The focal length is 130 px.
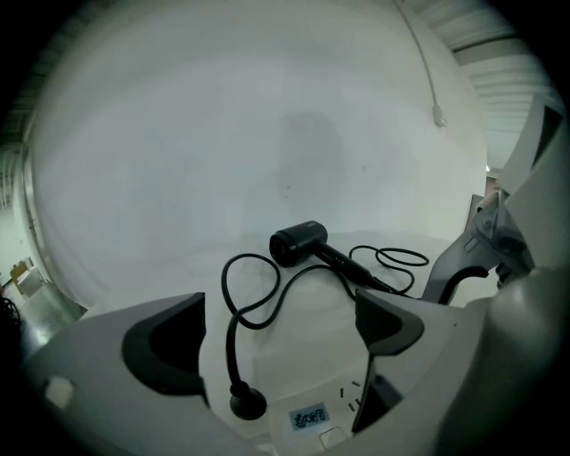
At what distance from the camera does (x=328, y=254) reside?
24.8 centimetres

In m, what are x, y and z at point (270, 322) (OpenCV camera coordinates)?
(-0.020, 0.122, 0.149)

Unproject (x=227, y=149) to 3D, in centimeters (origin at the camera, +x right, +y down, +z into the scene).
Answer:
(-14.8, -19.9, 29.9)

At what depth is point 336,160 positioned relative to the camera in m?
0.350

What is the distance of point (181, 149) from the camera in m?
0.274

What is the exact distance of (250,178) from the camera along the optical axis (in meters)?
0.334

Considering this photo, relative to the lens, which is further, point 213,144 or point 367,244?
point 367,244

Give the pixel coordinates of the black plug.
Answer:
(247, 403)

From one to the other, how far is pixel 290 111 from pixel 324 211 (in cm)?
29.6

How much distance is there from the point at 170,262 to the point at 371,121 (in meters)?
0.686

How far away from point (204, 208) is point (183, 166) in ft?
0.435

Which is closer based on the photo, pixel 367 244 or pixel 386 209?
pixel 367 244

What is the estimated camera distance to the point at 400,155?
0.369m

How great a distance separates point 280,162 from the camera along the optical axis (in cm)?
33.2

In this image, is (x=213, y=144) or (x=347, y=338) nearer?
(x=347, y=338)

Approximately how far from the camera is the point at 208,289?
7.63 inches

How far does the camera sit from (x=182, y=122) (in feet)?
0.818

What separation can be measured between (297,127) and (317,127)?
0.190 feet

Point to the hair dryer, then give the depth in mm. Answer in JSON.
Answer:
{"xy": [299, 242], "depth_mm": 245}
